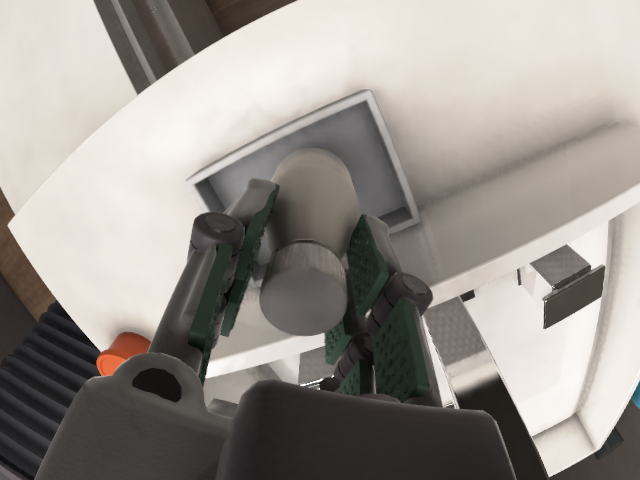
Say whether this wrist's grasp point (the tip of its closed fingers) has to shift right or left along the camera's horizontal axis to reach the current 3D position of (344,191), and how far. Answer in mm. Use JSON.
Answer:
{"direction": "right", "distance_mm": 20}

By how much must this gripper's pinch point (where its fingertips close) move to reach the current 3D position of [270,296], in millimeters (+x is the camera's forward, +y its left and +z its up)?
(-39, 7, -6)

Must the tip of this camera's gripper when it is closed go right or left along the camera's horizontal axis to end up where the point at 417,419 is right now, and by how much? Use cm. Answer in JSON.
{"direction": "right", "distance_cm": 1.8}

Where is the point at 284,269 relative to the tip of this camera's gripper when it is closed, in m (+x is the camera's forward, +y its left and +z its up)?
(-0.042, 0.002, 0.003)

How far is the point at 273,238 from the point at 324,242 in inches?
0.90

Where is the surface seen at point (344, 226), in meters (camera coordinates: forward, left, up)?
(0.135, -0.010, 0.006)

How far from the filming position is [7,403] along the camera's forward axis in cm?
30.4

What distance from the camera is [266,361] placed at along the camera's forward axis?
18.9cm

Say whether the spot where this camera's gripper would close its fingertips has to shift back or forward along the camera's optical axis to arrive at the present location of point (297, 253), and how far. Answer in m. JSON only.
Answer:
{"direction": "back", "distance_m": 0.036}

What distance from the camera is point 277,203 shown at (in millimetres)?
139

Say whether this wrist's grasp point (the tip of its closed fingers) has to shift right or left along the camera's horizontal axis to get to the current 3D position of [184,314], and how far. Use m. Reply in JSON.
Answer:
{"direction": "left", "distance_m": 0.019}

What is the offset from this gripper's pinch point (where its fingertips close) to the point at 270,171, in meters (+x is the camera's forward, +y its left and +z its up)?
(0.096, 0.028, 0.062)

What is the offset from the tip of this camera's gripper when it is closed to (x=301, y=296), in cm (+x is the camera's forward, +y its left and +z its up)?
(-3.9, -0.2, -0.6)

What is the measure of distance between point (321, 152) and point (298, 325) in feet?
0.388

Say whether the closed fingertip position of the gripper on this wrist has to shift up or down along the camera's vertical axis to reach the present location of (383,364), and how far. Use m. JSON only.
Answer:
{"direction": "down", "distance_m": 0.025}

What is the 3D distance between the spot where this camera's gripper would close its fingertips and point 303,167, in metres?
0.049

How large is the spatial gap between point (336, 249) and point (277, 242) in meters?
0.023

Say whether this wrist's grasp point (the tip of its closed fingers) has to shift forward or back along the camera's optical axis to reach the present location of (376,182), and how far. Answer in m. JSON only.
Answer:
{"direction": "forward", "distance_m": 0.100}

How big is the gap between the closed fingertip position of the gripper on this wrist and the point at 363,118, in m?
0.130

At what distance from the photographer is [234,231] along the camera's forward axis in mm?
90
